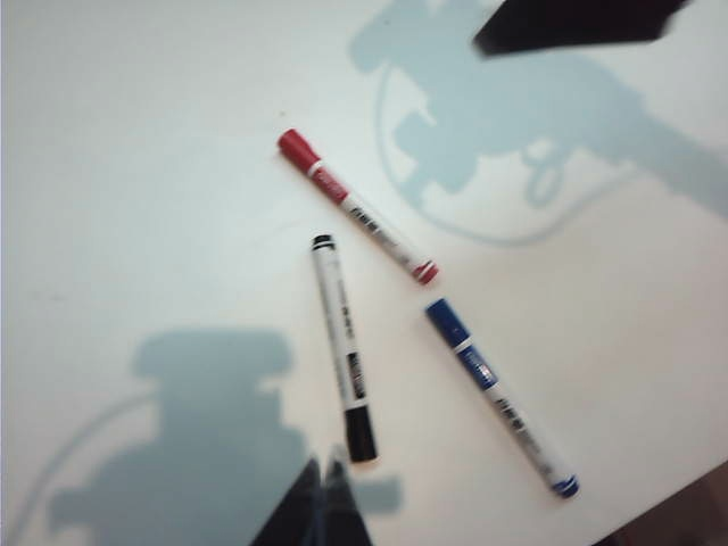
- You're trying to reach the blue marker at pixel (560, 478). Move left or right?
- right
- sideways offset the red-ended white marker at pixel (291, 142) vs gripper
- left by 51 mm
- Can you tell how far the red-ended white marker at pixel (291, 142) is from the camera?
- approximately 358 mm
- How far does the arm still need to advance before the fingertips are even with the blue marker at pixel (560, 478)?
- approximately 155 mm
- How far would the fingers have to move in a straight line to touch the black-ended marker at pixel (360, 438)?
- approximately 223 mm
